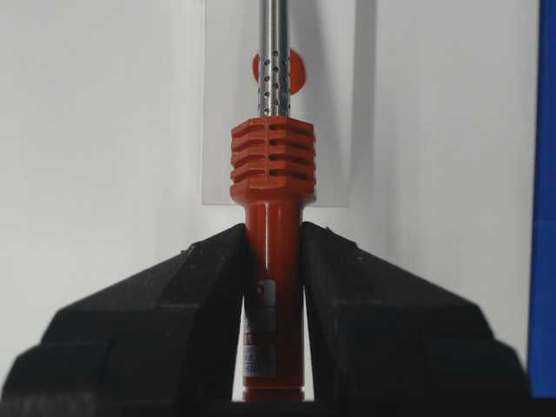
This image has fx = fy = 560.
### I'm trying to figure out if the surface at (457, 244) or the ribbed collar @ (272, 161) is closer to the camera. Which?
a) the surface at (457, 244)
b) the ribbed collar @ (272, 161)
b)

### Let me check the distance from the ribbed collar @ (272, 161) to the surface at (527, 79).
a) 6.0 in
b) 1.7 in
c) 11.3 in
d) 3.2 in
a)

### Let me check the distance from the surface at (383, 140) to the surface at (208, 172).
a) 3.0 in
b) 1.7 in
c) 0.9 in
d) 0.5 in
a)

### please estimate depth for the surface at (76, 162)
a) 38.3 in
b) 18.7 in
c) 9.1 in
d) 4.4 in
c)

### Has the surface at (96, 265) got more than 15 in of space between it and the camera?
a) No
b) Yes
a)

